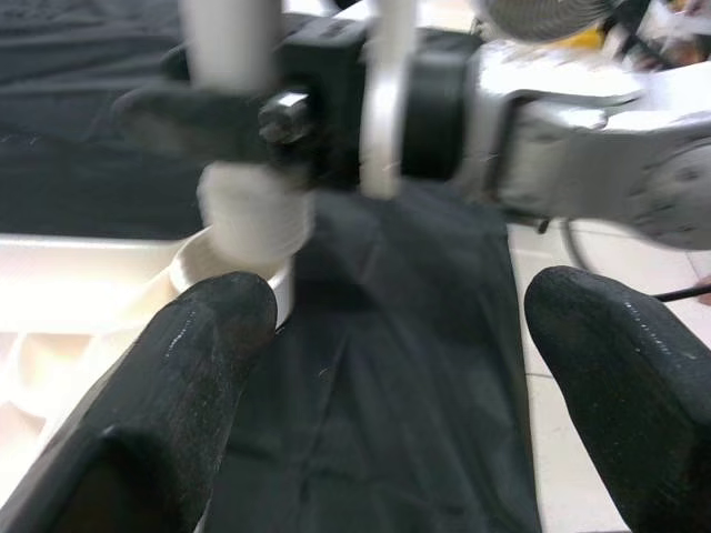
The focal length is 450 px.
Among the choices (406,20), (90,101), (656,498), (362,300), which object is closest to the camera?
(656,498)

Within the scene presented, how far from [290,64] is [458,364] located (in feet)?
0.531

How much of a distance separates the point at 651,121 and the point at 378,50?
0.082 meters

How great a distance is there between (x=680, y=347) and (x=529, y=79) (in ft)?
0.330

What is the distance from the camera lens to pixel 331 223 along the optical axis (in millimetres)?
302

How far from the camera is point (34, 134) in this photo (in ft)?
1.245

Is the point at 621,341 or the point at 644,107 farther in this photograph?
the point at 644,107

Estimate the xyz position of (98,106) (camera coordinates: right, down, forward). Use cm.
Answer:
(-24.8, -14.8, 42.0)

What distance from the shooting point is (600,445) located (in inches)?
2.96

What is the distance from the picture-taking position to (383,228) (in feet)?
0.989

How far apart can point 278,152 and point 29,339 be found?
0.155 metres

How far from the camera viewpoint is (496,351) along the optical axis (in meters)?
0.234

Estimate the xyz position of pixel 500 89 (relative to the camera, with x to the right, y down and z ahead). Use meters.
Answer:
(0.042, -0.053, 0.136)

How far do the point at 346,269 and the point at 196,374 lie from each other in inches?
8.24

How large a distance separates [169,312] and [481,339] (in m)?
0.196

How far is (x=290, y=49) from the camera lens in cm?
12.9

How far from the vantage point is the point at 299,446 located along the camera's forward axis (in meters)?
0.197

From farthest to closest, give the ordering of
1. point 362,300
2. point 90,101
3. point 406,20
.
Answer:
point 90,101
point 362,300
point 406,20

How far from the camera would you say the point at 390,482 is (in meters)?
0.188

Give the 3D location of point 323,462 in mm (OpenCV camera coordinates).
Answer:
(-16, 86, 192)

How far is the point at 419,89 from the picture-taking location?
0.134 meters

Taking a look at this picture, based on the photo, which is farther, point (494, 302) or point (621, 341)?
point (494, 302)

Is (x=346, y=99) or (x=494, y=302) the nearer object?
(x=346, y=99)
